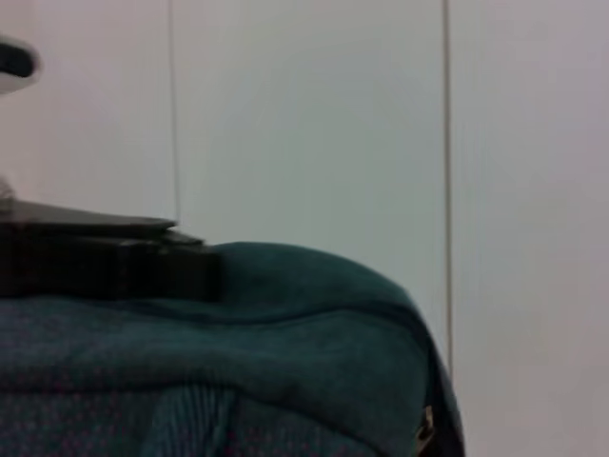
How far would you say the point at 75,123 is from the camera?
2.725 ft

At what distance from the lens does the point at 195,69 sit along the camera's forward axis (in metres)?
0.654

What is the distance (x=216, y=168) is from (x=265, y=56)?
5.35 inches

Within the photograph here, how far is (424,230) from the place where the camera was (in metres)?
0.472

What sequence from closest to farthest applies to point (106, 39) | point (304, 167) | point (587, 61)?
1. point (587, 61)
2. point (304, 167)
3. point (106, 39)

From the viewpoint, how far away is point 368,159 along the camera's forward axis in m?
0.506

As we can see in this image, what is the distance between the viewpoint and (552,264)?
0.407 m

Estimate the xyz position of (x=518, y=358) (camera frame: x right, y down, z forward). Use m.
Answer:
(0.152, 0.094, 0.427)

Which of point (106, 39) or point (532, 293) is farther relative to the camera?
point (106, 39)

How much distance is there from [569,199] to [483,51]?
0.415 feet

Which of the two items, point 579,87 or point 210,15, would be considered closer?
point 579,87

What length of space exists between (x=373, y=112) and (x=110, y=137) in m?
0.424

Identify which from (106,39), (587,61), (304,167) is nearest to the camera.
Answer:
(587,61)

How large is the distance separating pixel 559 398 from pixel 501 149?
0.181 meters

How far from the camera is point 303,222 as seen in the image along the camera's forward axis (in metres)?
0.561

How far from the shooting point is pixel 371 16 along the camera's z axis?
0.496m

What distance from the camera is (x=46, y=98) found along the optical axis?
88.3 cm

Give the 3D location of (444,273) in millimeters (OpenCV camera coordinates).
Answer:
(107, 35, 463)

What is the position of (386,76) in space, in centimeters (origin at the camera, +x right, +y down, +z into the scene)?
(6.4, -13.1, 49.0)

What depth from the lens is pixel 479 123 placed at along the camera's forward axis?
1.433 ft

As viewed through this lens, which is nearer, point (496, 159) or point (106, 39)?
point (496, 159)

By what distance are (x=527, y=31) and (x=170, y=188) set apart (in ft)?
1.449

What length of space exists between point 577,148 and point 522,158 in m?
0.037
